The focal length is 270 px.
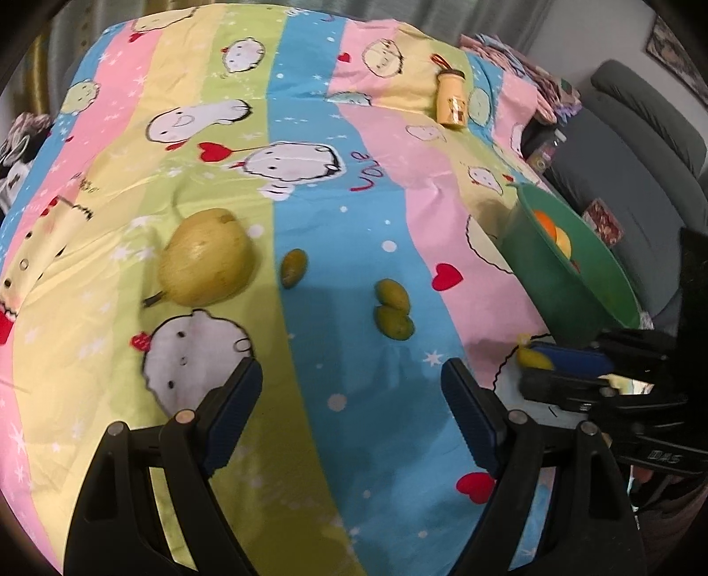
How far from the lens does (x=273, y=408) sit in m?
0.140

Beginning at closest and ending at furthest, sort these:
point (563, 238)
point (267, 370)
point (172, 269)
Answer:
point (172, 269), point (267, 370), point (563, 238)

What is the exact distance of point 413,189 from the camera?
25.0 cm

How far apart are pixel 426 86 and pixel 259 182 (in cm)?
50.3

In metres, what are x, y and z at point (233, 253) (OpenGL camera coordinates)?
(-0.070, 0.021, -0.144)

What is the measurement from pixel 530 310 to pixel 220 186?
27.8 cm

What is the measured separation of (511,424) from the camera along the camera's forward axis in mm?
66

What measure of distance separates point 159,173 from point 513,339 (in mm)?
335

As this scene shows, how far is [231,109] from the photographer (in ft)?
1.017

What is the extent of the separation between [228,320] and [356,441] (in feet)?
0.361

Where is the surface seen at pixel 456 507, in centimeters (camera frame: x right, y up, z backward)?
(6.0, -13.0, -11.5)

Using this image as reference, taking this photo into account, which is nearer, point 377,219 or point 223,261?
point 223,261

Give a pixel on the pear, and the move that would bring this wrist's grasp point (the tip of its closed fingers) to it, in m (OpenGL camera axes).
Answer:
(207, 257), offset (-0.082, 0.053, -0.004)

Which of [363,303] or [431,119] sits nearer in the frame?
[363,303]

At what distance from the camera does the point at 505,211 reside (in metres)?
0.328

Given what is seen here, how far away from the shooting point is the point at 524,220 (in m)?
0.200

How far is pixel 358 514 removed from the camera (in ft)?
0.361

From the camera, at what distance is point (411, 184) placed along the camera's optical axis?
0.259m
